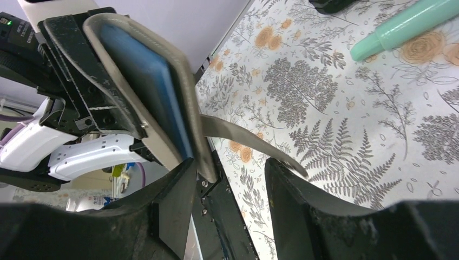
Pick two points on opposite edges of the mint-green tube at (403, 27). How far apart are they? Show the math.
Physical span ≈ 3.0 cm
Endpoints: (397, 15), (410, 38)
Span in pixels = √((410 − 397)² + (38 − 15)²) = 26 px
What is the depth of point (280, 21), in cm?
45.2
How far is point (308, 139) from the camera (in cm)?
33.9
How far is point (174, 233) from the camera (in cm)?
9.4
